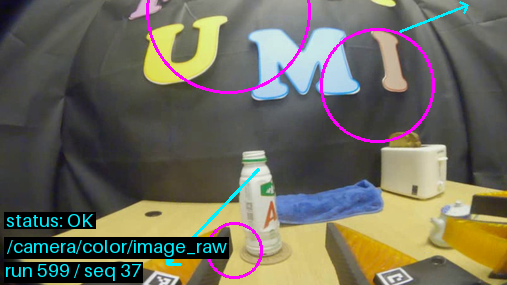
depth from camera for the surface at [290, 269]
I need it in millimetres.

254 millimetres

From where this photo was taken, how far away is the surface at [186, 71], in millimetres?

706 millimetres

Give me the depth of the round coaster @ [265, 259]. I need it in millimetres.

290 millimetres

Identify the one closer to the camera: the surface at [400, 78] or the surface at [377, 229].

the surface at [377, 229]

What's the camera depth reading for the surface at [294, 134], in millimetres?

670 millimetres

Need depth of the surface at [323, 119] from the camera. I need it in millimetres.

660 millimetres

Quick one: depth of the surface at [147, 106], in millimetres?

723 millimetres

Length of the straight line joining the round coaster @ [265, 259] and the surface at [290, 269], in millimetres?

51 millimetres

